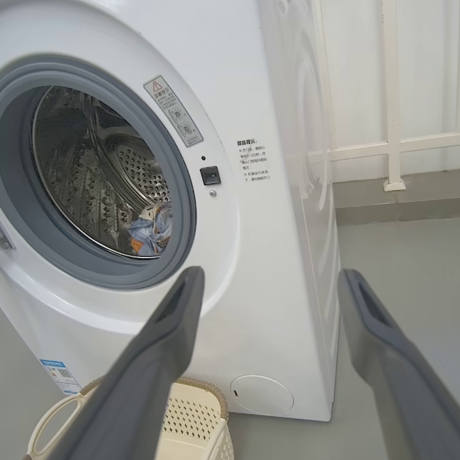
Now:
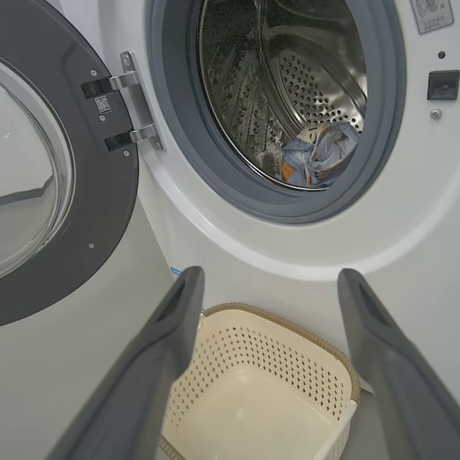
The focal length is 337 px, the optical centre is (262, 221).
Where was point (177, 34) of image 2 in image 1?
[12, 150]
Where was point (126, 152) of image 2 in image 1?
out of view
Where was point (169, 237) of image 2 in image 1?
[33, 330]
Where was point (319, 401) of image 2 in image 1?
[202, 439]
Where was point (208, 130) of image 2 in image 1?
[56, 223]
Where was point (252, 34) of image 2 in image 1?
[87, 135]
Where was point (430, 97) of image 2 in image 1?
[206, 183]
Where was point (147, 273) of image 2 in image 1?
[16, 377]
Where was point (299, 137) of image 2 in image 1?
[141, 216]
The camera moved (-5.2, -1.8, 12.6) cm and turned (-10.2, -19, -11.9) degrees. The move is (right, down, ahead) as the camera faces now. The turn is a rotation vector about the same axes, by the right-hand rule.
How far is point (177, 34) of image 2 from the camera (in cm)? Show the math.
Same point in image 1: (12, 150)
Lens distortion: too large to triangulate
Estimated depth ≈ 41.9 cm
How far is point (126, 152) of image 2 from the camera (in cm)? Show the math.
Same point in image 1: out of view, so can't triangulate
Estimated depth ≈ 48.5 cm
